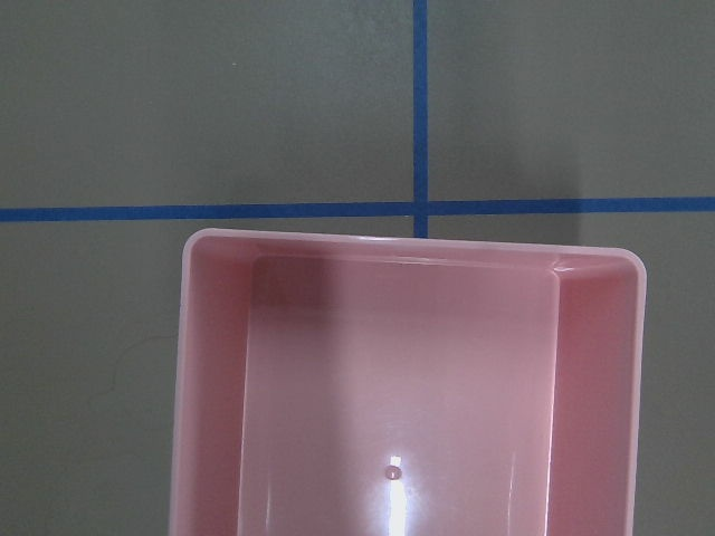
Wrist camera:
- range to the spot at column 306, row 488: 376 mm
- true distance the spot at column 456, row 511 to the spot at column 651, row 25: 375 mm
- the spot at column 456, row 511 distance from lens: 369 mm
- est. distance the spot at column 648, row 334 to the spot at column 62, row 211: 443 mm
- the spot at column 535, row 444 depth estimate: 367 mm
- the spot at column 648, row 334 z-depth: 366 mm
